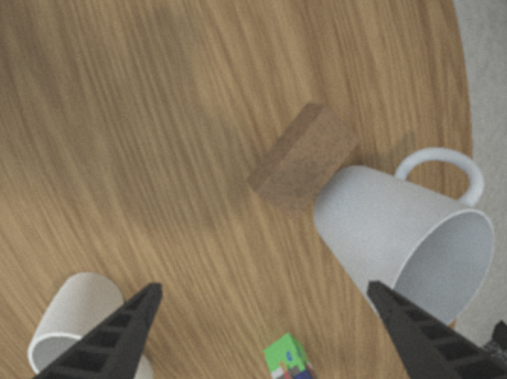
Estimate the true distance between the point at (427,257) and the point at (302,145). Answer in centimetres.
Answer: ~13.5 centimeters
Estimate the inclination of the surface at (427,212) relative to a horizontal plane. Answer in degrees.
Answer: ~87°
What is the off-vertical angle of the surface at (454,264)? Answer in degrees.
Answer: ~3°
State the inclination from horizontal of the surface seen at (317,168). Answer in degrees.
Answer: ~0°
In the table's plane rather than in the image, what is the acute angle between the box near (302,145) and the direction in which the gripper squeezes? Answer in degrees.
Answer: ~51°
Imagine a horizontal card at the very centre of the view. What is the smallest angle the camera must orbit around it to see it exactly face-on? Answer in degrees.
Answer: ~22°
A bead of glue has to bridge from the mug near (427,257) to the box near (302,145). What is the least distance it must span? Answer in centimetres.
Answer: ~1.6 centimeters
